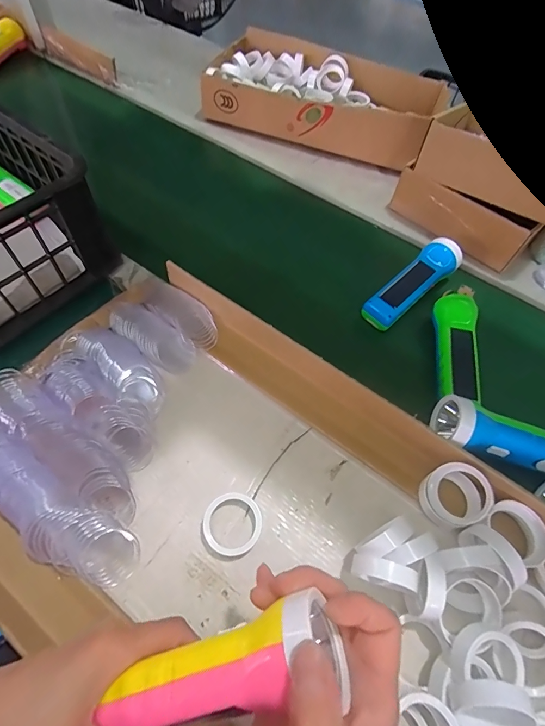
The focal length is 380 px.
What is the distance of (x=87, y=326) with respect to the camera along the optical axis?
1.393ft

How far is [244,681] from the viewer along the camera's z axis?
18.4 cm

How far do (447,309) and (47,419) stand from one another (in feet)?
1.51

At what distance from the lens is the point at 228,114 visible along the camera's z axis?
678 mm

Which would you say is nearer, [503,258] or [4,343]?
[4,343]

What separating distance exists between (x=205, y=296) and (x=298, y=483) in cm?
23.8

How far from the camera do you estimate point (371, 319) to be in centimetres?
48.3

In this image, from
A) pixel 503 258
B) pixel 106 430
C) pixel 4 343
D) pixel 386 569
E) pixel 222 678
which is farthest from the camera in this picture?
pixel 503 258

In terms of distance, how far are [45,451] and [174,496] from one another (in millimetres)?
125

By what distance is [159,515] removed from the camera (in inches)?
13.96

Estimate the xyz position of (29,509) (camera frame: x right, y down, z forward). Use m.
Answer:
(-0.206, 0.125, 0.319)

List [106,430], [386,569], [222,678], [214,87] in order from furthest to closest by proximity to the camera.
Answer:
[214,87]
[106,430]
[386,569]
[222,678]

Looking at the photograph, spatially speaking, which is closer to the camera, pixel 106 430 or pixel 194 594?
pixel 194 594

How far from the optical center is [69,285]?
0.47 meters

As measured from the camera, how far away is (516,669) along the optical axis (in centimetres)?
28.4

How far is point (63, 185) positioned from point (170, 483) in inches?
12.42

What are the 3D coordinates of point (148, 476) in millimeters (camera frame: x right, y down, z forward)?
(-123, 113, 371)

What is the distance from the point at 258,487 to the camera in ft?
1.22

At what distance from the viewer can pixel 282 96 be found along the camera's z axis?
636 mm

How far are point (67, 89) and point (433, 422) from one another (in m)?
0.91

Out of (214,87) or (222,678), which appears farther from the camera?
(214,87)

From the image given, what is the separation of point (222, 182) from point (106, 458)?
54.9cm

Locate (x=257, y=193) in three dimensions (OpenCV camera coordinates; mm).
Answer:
(-28, -321, 712)
